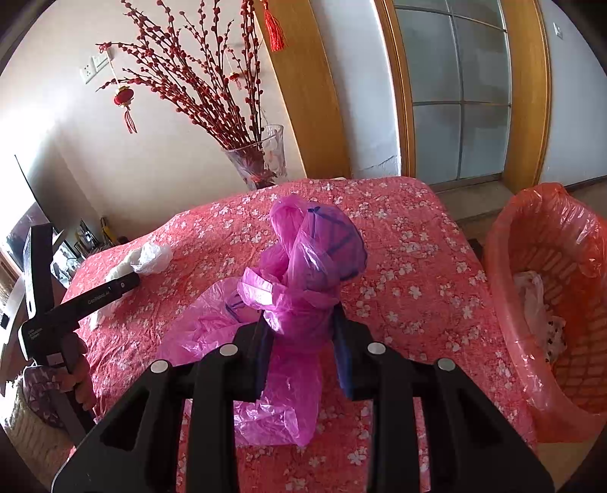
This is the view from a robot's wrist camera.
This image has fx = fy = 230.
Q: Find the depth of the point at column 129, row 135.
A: 62.3 centimetres
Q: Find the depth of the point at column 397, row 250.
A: 18.7 centimetres
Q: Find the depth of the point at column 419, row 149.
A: 105.9 centimetres
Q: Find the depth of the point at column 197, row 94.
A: 34.7 centimetres
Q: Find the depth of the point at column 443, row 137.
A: 100.2 centimetres
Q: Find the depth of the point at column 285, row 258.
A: 11.5 centimetres
